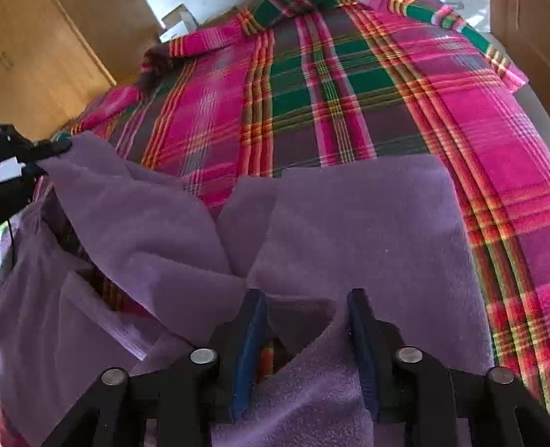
### pixel [285, 294] further from lens than pixel [237, 369]
Yes.

### Which one is closer up, pixel [279, 46] or pixel [452, 388]?
Pixel [452, 388].

### depth of pixel [349, 186]
I need it in centimetres.
18.3 cm.

